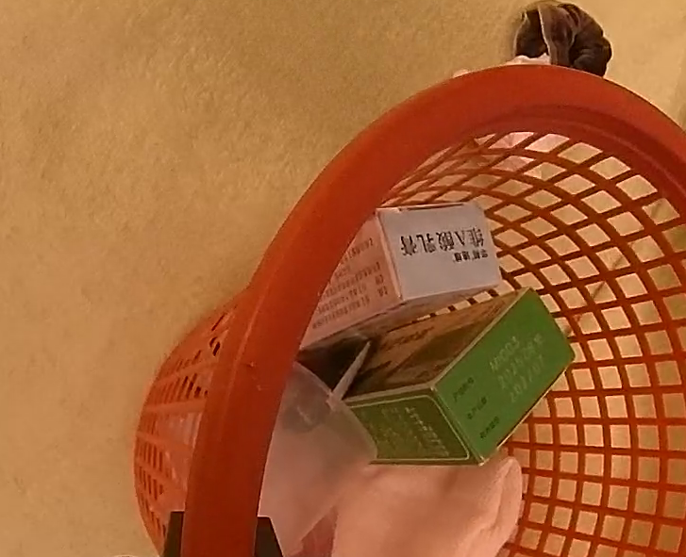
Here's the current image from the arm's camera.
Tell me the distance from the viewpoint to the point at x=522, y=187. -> 18.2 cm
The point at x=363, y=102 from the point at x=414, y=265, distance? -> 15.6 cm
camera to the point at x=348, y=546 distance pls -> 22.8 cm
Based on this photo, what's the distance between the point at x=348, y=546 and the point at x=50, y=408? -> 12.7 cm
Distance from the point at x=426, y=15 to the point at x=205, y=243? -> 15.4 cm
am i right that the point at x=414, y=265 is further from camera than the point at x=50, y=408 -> Nope
